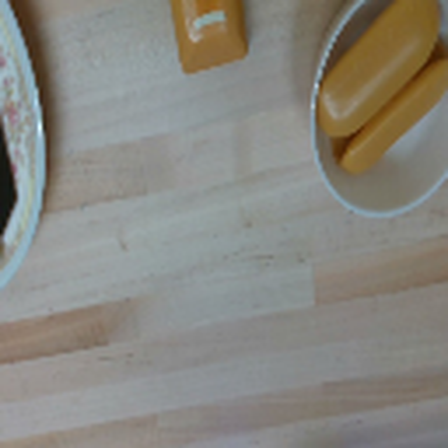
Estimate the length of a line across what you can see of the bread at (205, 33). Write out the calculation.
True size ≈ 4.6 cm
Endpoints: (175, 37), (244, 30)
Size in pixels = √((244 − 175)² + (37 − 30)²) = 69 px
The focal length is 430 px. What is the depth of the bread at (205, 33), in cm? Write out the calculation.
Distance = focal length × true size ÷ size in pixels = 430 × 4.6 ÷ 69 = 28.7 cm
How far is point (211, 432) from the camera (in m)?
0.440
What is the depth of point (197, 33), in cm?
28.1
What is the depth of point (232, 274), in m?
0.375
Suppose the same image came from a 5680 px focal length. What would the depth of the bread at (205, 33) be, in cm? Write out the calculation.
Distance = focal length × true size ÷ size in pixels = 5680 × 4.6 ÷ 69 = 378.7 cm
